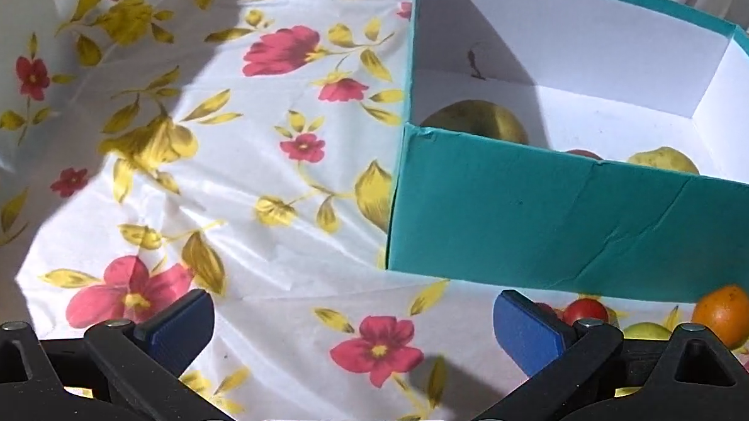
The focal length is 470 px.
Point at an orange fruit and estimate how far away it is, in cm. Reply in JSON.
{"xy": [726, 309], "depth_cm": 19.4}
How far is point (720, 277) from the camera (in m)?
0.210
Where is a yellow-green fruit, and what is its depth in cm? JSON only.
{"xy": [474, 116], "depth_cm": 26.0}
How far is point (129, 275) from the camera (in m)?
0.247
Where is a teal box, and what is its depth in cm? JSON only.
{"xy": [614, 71], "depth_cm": 34.9}
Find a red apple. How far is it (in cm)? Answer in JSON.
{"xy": [583, 306], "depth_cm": 22.1}
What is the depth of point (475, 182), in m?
0.189
